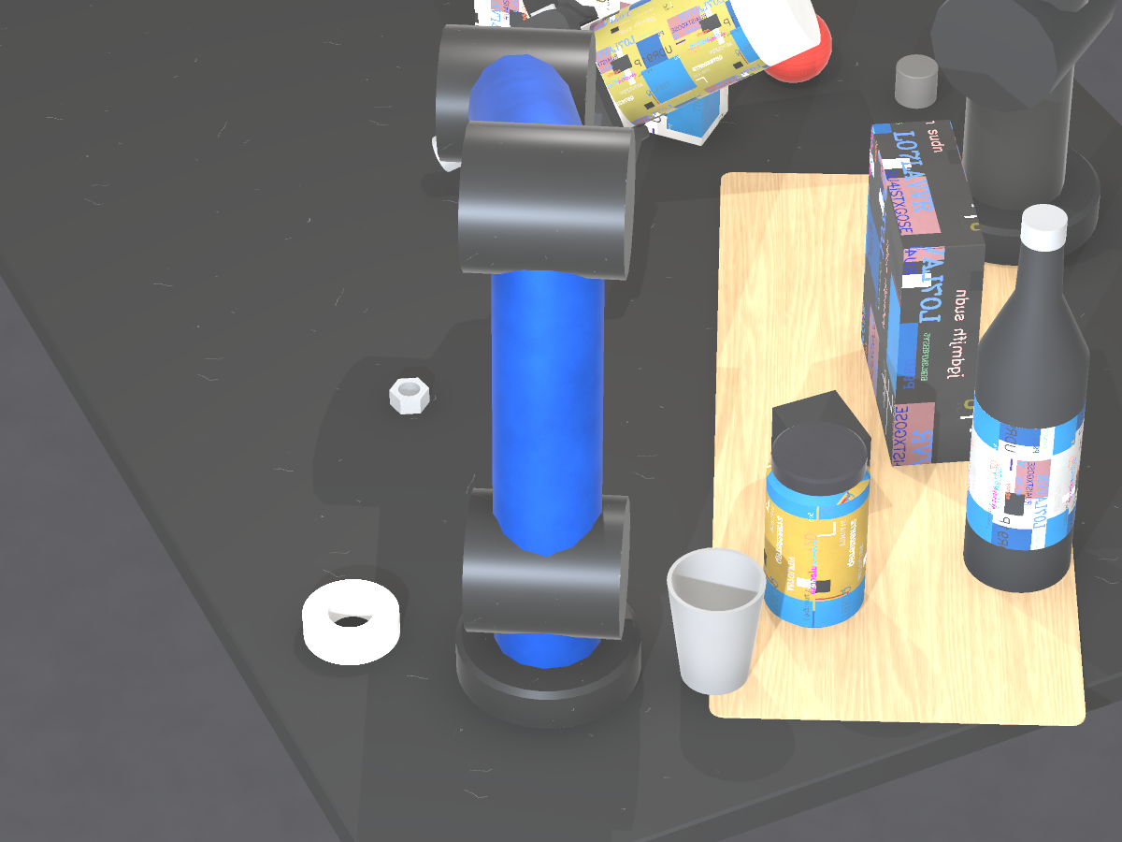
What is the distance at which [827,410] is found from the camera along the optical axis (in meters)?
2.966

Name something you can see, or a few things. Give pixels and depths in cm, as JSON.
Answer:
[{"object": "jar", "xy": [816, 524], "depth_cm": 279.1}]

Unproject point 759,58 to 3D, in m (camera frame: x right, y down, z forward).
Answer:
(0.152, -0.276, 3.134)

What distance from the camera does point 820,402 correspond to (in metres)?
2.973

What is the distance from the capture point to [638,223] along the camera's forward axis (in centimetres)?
322.5

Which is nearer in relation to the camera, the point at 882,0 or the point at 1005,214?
the point at 1005,214

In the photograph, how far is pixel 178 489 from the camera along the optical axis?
9.788 feet

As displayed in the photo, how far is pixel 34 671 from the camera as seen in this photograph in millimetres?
3974

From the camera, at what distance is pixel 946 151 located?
2.954 metres

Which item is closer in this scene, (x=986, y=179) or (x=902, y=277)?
(x=902, y=277)

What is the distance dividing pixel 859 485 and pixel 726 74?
0.473 metres

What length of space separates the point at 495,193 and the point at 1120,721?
1.508 meters

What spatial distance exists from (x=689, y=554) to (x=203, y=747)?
1198mm

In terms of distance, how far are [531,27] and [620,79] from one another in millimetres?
131

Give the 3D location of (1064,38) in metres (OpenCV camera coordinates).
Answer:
(0.374, -0.284, 3.049)

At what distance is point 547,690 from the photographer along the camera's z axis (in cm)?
276.7

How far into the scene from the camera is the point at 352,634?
2.835m

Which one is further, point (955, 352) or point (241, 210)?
point (241, 210)
